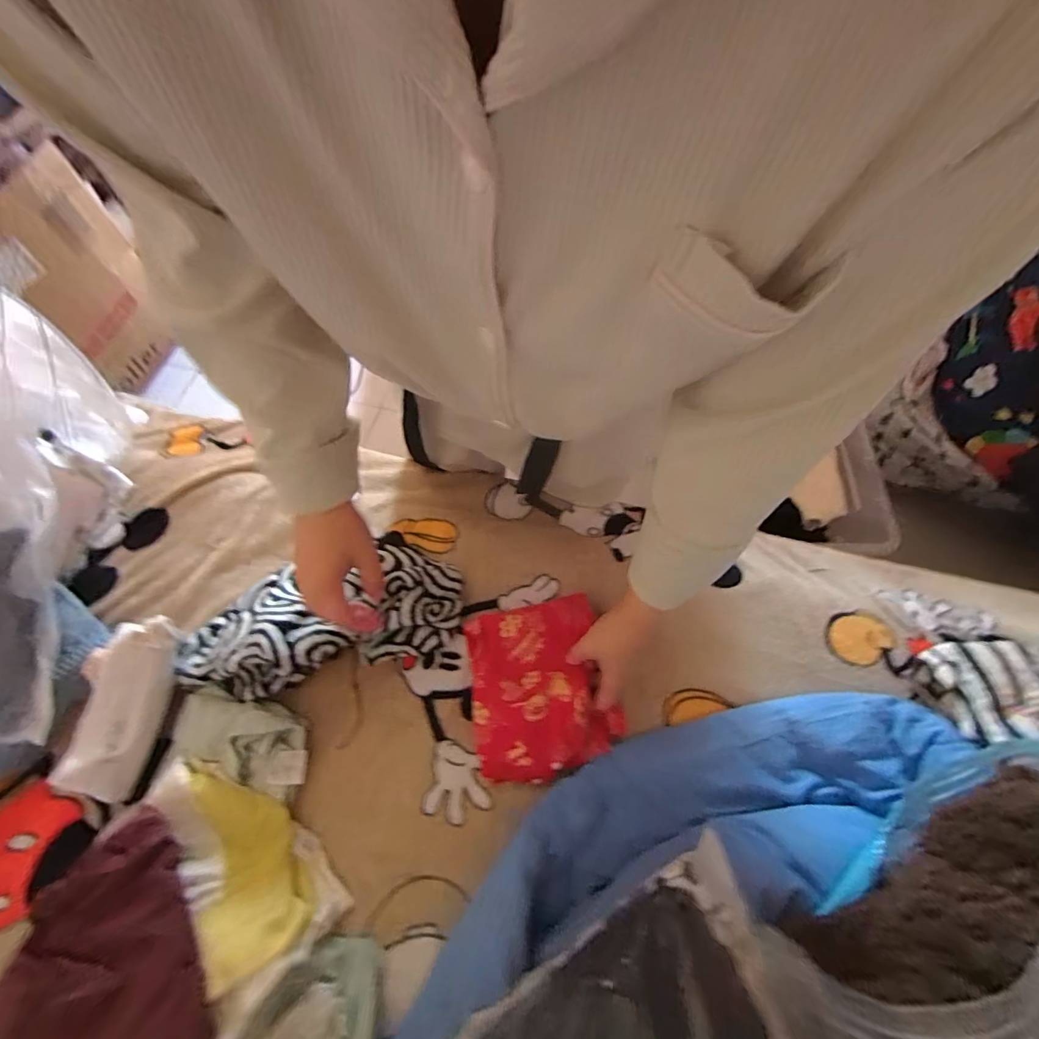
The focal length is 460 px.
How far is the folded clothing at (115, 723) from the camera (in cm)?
44.9
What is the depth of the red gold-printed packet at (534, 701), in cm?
47.1
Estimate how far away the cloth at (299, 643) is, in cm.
48.2
